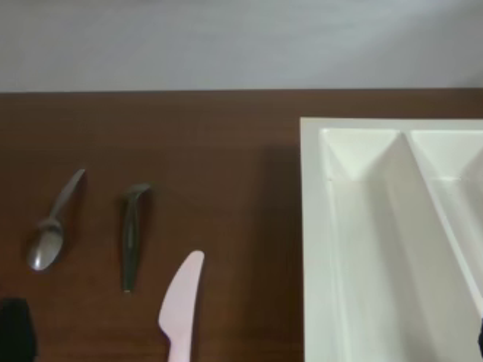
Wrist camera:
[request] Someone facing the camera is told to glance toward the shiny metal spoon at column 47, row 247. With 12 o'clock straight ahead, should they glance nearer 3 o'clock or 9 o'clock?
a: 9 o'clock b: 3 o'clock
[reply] b
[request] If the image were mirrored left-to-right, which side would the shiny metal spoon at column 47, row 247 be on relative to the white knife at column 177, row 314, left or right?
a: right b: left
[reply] a
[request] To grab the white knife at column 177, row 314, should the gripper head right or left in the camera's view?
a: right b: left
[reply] b
